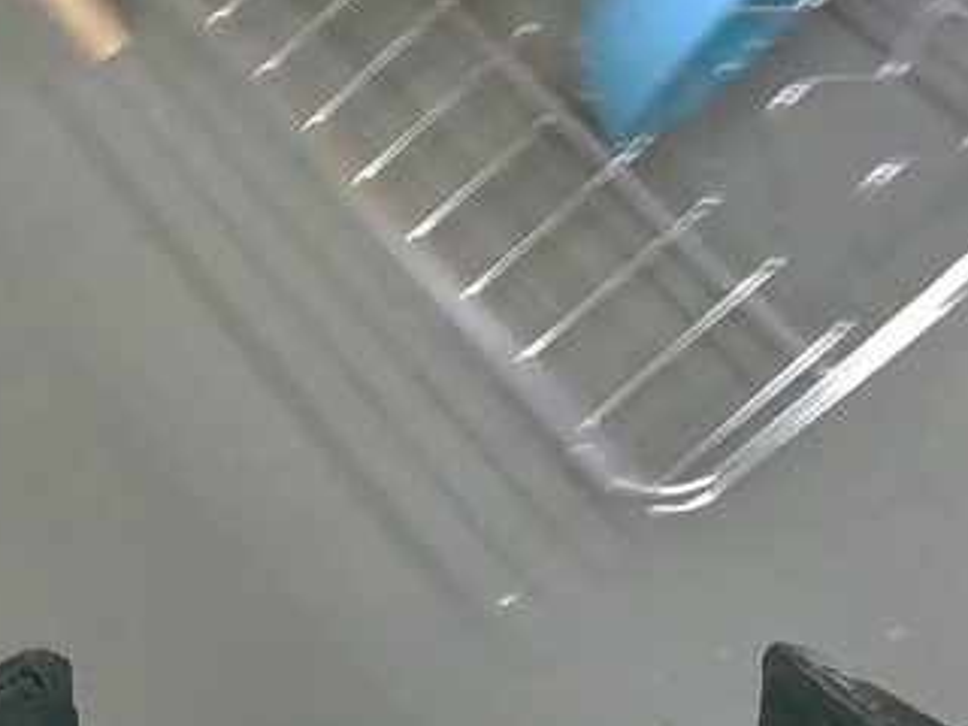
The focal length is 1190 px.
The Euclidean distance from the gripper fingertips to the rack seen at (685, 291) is 27.7 cm.
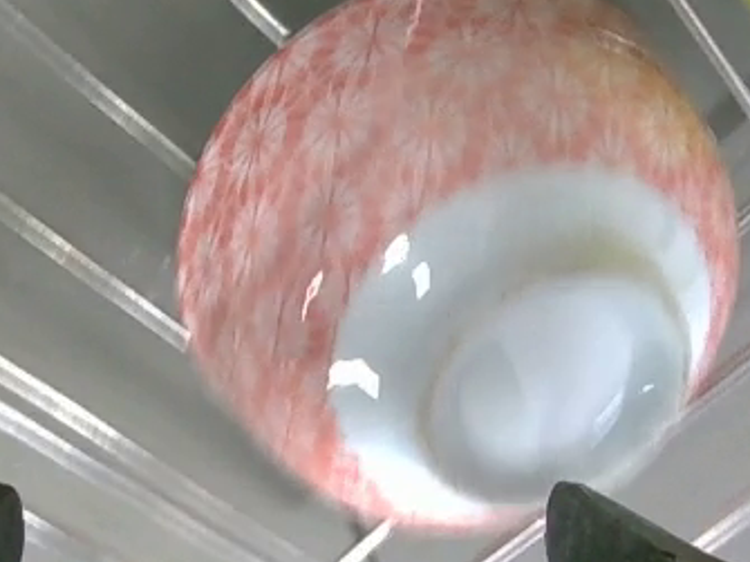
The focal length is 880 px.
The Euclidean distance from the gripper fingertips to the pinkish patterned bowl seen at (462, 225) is 5.4 cm.
